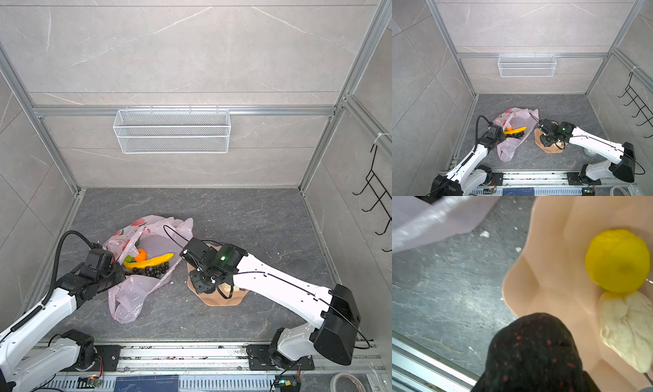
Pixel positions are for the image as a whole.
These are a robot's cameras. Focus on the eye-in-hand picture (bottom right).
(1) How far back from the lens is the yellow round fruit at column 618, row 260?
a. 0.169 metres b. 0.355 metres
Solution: a
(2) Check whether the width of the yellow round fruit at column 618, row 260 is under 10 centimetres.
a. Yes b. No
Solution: a
